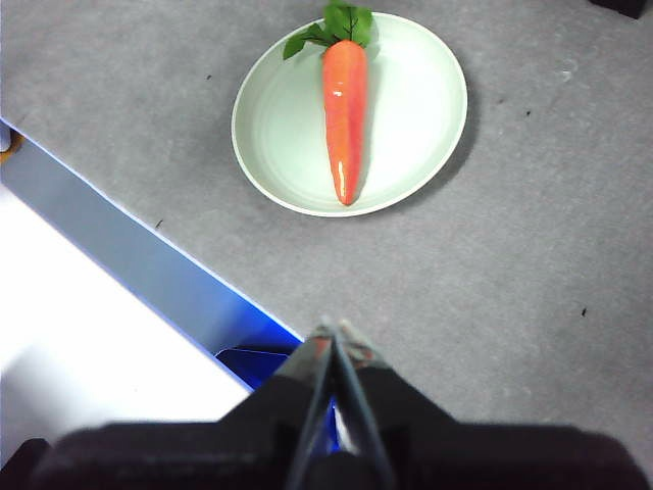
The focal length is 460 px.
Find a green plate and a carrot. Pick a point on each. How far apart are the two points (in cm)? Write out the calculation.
Green plate: pixel (415, 81), depth ≈ 40.4 cm
Carrot: pixel (343, 35), depth ≈ 40.2 cm
Gap in the image plane ≈ 7.5 cm
Depth gap = 40.4 - 40.2 = 0.2 cm
Distance = √(gap in the image plane² + depth gap²) = √(7.5² + 0.2²) = 7.5 cm
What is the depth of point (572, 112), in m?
0.37
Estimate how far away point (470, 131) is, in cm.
38.2
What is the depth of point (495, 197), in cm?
35.8
